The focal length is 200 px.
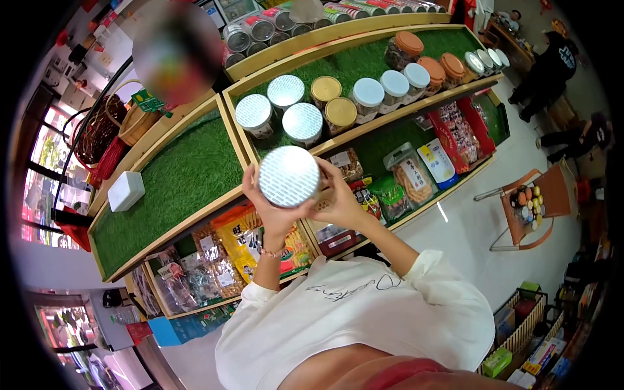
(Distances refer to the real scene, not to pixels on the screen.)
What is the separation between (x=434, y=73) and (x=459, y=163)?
58.4cm

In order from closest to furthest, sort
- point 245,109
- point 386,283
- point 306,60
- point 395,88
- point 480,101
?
point 386,283
point 395,88
point 245,109
point 306,60
point 480,101

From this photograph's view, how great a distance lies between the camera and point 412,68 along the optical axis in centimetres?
39.1

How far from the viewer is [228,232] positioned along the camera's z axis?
82.4 cm

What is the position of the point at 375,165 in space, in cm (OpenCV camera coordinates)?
(28.2, -14.5, 91.8)

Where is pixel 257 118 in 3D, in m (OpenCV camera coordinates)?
(-0.149, -0.194, 0.461)

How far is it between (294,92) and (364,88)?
17.7 cm

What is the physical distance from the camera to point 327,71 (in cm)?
55.0

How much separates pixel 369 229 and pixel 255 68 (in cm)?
64.2

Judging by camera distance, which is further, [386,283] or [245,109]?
[245,109]

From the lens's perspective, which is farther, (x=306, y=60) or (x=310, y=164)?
(x=306, y=60)

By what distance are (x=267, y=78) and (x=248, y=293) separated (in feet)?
2.02

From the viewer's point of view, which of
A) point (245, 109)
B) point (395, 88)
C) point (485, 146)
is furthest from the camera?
point (485, 146)

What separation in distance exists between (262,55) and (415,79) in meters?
0.50

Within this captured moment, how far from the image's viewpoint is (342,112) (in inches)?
16.80

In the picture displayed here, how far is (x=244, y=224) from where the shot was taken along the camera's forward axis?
80.8 centimetres

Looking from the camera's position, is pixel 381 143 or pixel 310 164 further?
pixel 381 143

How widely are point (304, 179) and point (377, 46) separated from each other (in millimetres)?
612

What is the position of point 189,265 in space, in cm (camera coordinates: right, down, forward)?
(-72.0, 39.4, 90.6)

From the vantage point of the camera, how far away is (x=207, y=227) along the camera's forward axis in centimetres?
87.7

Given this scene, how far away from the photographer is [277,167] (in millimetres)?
310

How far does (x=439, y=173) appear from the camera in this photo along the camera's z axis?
2.791 feet

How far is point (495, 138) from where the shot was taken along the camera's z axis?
36.86 inches
